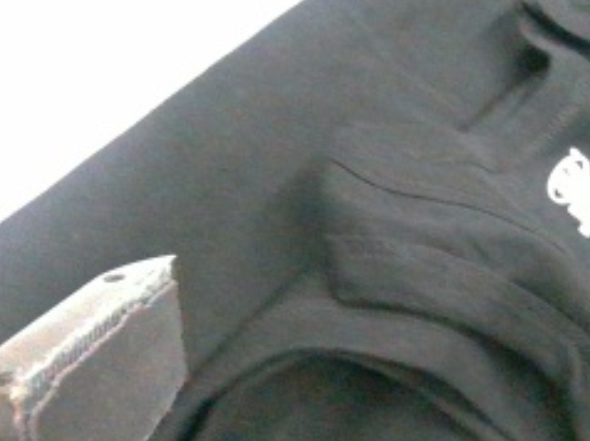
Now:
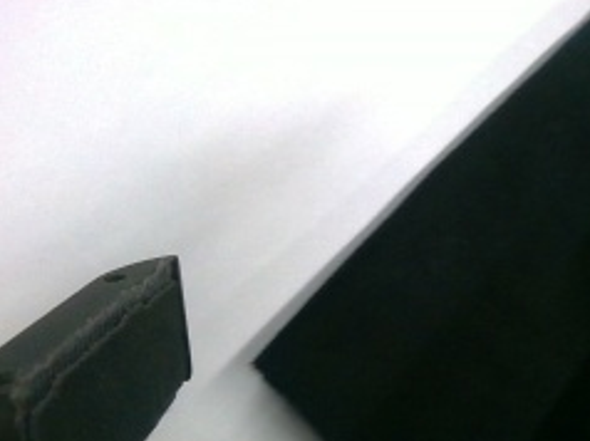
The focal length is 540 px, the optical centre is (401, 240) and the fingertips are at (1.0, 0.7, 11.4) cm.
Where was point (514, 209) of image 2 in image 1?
[186, 175]
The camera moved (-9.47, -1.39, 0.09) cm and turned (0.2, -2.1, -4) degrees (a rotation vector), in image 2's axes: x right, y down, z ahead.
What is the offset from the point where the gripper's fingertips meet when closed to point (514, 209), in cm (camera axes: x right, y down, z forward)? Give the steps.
Same point in image 1: (186, 175)
Lens distortion: small
Corrected for the turn = (186, 175) rotated by (-0.2, 2.1, 4) degrees = (214, 164)
Shift in x = 214 - 514 = -300 px
Pixels from centre = 214 - 401 = -187 px
Depth = (focal length * move right - pixels from centre * move ahead) / shift = (540 * (-9.47) - (-187) * 0.09) / (-300) = (-5113.8 - (-16.83)) / (-300) = -5096.97 / (-300) = 17.0 cm
Right of the camera = (x - centre x) * depth / focal length = (514 - 401) * 17.0 / 540 = 3.6 cm
Down from the camera = (y - centre y) * depth / focal length = (209 - 240) * 17.0 / 540 = -1.0 cm
Offset = (right, down, depth) - fingertips = (3.6, -1.0, 17.0) - (1.0, 0.7, 11.4) = (2.6, -1.7, 5.6) cm
Between the fingers? no
